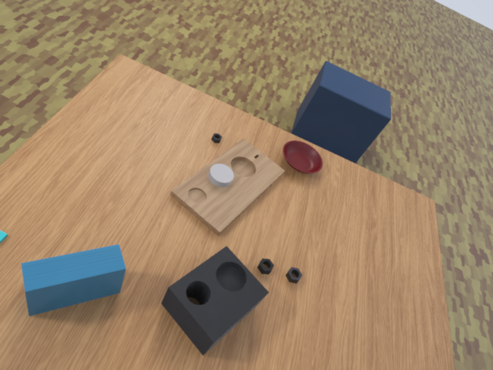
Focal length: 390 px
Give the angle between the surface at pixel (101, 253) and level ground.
0 degrees

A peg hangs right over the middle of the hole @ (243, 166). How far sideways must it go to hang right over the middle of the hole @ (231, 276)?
0.23 m

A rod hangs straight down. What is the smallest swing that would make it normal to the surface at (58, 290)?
90 degrees

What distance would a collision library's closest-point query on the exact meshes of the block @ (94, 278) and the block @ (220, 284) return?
0.05 m

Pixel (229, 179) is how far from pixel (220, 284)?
0.19 m

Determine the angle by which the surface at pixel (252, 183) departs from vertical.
90 degrees

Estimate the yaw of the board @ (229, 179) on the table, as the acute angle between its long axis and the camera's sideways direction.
54 degrees

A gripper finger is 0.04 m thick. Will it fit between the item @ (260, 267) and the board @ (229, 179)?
Yes

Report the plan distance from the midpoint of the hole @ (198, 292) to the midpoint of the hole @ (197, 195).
0.17 m

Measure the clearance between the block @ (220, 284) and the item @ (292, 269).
0.07 m

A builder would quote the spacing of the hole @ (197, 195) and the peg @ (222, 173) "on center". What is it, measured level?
0.06 m

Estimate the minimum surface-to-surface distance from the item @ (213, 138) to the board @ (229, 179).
0.02 m

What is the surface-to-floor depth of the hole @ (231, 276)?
0.01 m

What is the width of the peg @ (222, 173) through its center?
0.04 m

